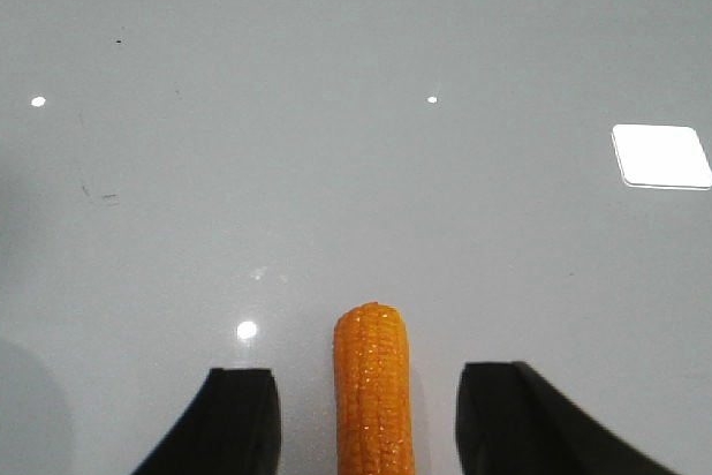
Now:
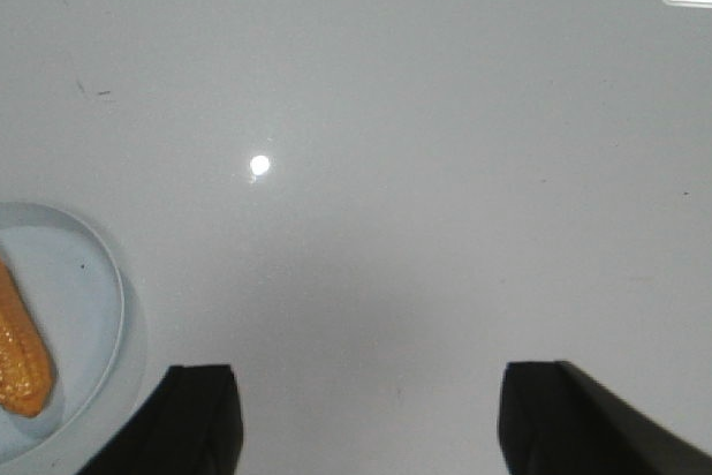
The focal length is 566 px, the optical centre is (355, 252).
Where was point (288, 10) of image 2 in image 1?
[297, 127]
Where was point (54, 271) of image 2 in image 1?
[26, 375]
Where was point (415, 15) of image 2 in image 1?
[420, 130]
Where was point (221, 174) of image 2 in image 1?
[224, 271]
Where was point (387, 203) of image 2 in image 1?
[404, 297]
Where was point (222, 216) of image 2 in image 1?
[223, 312]
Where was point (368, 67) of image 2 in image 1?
[376, 173]
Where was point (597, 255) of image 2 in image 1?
[639, 349]
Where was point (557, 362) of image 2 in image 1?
on the gripper
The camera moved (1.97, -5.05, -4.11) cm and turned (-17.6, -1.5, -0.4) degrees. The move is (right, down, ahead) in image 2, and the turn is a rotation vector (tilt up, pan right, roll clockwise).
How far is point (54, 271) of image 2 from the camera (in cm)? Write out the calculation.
Same point in image 1: (26, 375)
Lens distortion: small
Corrected for the turn = (26, 375) rotated by (17.6, 1.5, 0.4) degrees = (51, 196)
Parallax in y = 196 - 271 = -75 px
Pixels from centre = 196 - 252 = -56 px
Depth = (focal length × move down - pixels from centre × move ahead) / parallax = (566 × (-5.05) - (-56) × (-4.11)) / (-75) = (-2858.3 - 230.16) / (-75) = -3088.46 / (-75) = 41.2 cm
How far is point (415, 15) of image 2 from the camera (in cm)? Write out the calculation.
Same point in image 1: (420, 130)
Lens distortion: small
Corrected for the turn = (420, 130) rotated by (17.6, 1.5, 0.4) degrees = (446, -72)
Parallax in y = -72 - 15 = -87 px
Pixels from centre = -72 - 252 = -324 px
Depth = (focal length × move down - pixels from centre × move ahead) / parallax = (566 × (-5.05) - (-324) × (-4.11)) / (-87) = (-2858.3 - 1331.64) / (-87) = -4189.94 / (-87) = 48.2 cm
